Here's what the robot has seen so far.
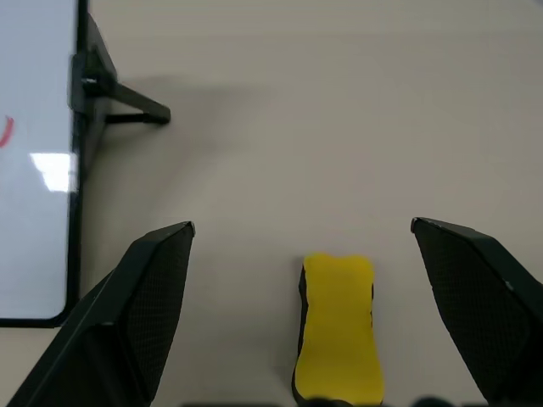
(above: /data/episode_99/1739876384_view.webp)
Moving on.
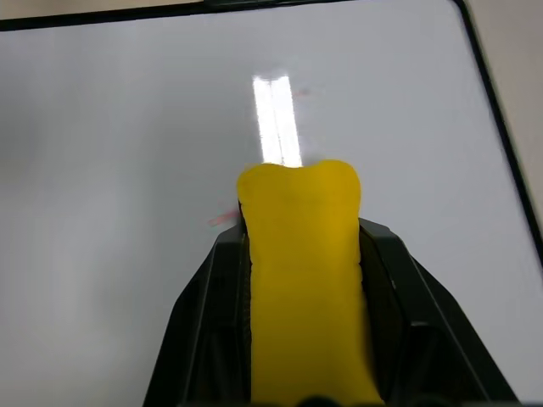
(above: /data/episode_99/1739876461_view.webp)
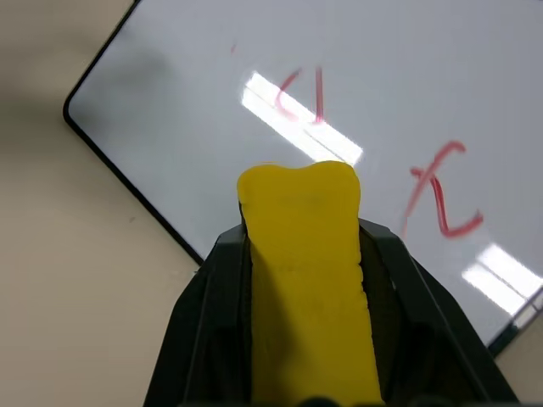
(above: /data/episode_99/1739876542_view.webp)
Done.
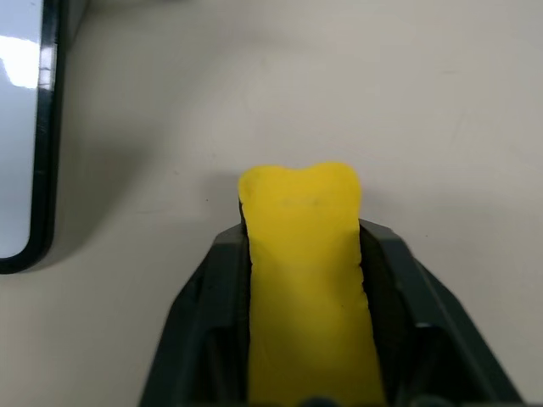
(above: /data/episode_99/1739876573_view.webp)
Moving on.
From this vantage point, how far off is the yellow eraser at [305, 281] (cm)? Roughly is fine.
8 centimetres
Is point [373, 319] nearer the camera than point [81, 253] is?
yes
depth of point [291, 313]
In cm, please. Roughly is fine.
8 centimetres
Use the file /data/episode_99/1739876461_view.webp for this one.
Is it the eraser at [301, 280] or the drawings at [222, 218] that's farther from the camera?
the drawings
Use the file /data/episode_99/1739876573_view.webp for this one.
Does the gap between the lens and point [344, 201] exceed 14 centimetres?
no
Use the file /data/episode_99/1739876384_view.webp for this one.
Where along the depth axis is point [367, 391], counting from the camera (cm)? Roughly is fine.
14 centimetres
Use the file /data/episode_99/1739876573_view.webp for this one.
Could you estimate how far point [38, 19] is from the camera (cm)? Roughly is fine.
9 centimetres
